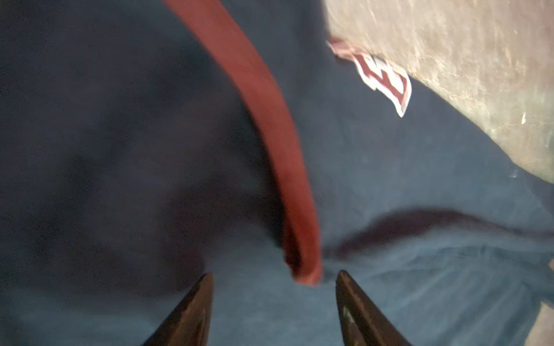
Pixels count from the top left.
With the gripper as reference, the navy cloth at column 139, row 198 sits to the left.
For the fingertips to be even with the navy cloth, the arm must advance 2.2 cm.
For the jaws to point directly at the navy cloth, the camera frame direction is up.
